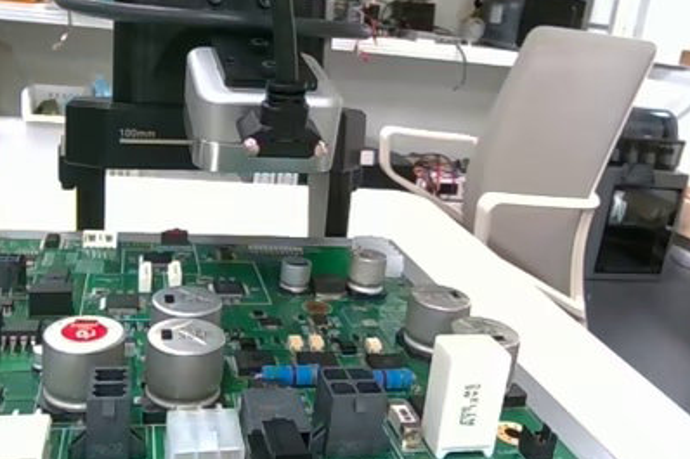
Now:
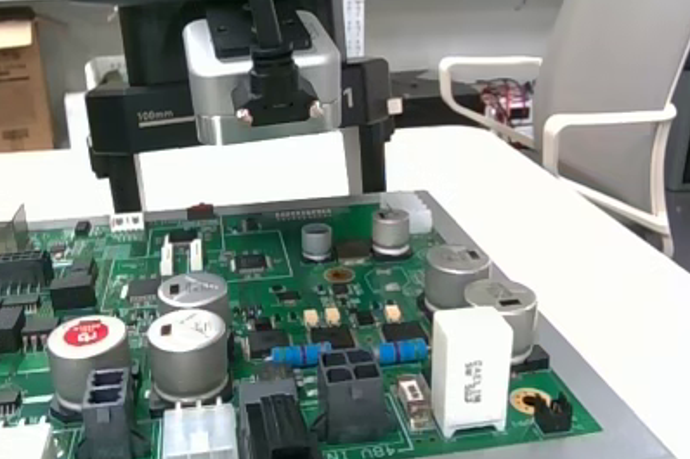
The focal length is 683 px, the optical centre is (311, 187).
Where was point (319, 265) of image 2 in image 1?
[297, 297]
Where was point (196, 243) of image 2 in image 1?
[175, 264]
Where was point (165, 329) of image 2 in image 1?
[166, 334]
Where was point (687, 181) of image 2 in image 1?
[598, 270]
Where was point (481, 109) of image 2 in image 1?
[413, 180]
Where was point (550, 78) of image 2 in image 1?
[483, 158]
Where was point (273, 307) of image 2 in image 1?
[255, 330]
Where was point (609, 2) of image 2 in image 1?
[544, 92]
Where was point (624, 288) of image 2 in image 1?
[554, 357]
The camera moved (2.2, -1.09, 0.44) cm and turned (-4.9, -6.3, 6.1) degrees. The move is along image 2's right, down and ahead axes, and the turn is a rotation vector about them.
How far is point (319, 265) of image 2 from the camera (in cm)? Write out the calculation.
In image 1: (297, 297)
Lens distortion: small
Corrected for the turn = (297, 297) rotated by (4.9, 6.3, -6.1) degrees = (381, 235)
Shift in x = 381 − 319 = 62 px
Pixels from centre = 381 − 311 = 70 px
Depth = (focal length × move right − pixels from centre × move ahead) ÷ shift = (683 × 2.2 − 70 × 0.44) ÷ 62 = (1502.6 − 30.8) ÷ 62 = 1471.8 ÷ 62 = 23.7 cm
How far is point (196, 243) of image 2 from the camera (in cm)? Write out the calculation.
In image 1: (175, 264)
Lens distortion: small
Corrected for the turn = (175, 264) rotated by (4.9, 6.3, -6.1) degrees = (258, 214)
Shift in x = 258 − 196 = 62 px
Pixels from centre = 258 − 311 = -53 px
Depth = (focal length × move right − pixels from centre × move ahead) ÷ shift = (683 × 2.2 − (-53) × 0.44) ÷ 62 = (1502.6 − (-23.32)) ÷ 62 = 1525.92 ÷ 62 = 24.6 cm
